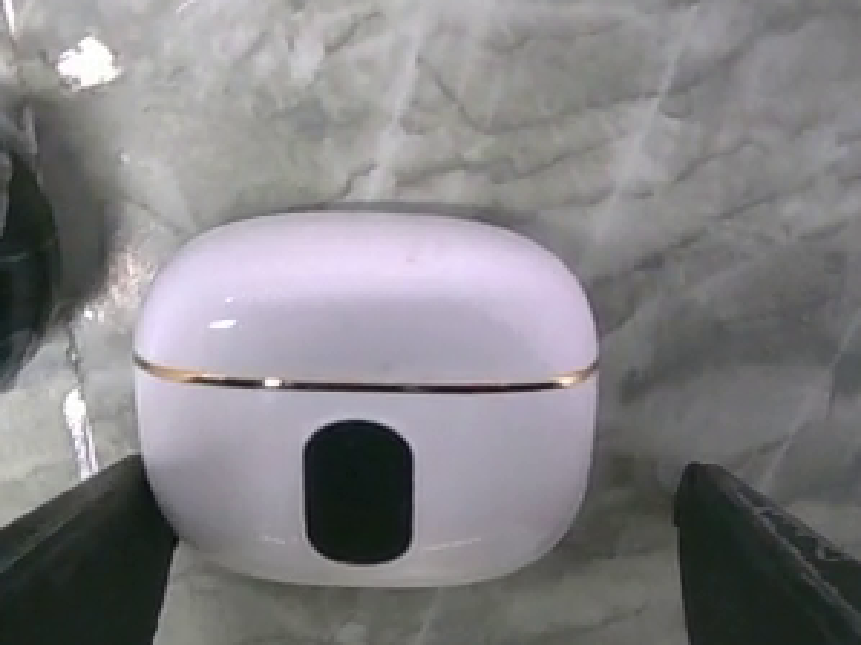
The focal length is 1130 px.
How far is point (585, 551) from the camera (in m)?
0.156
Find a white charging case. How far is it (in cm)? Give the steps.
Position in the image: (367, 384)
Edge pixels: (139, 398), (594, 398)
Apparent size = 594 - 139 = 455 px
Physical size ~ 5.1 cm
Depth = focal length * physical size / apparent size = 1130 * 5.1 / 455 = 12.7 cm
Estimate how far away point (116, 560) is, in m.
0.128
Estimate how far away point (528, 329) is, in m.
0.122
